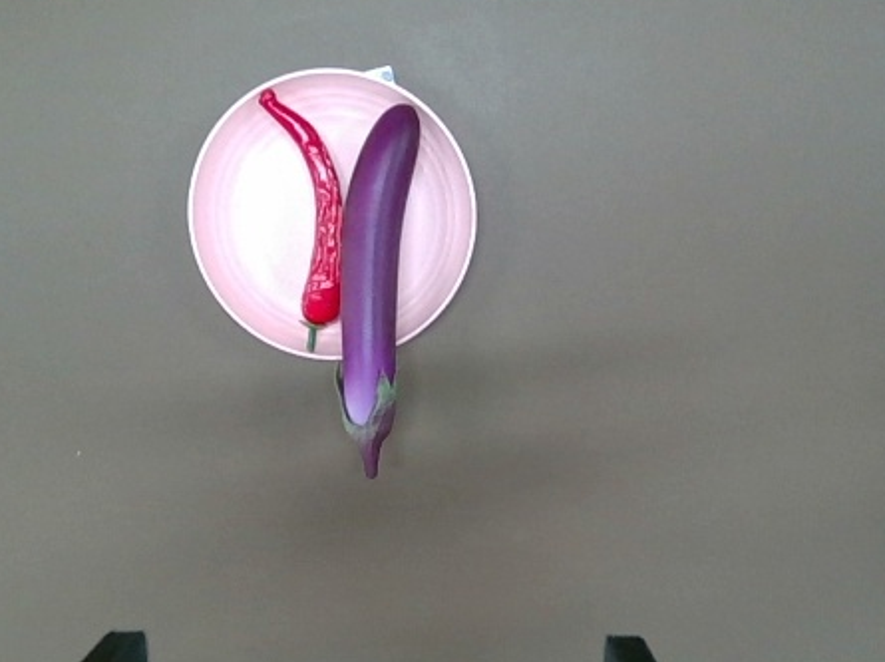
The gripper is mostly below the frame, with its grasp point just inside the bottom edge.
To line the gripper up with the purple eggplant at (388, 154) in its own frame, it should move 0.6 in to the left and 6.5 in up.
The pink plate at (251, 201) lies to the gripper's left.
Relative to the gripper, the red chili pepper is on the left.
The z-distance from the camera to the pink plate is 21.4 in.
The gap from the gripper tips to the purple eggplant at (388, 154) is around 15.3 in.
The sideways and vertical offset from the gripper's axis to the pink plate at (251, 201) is 4.5 in to the left and 5.5 in up.
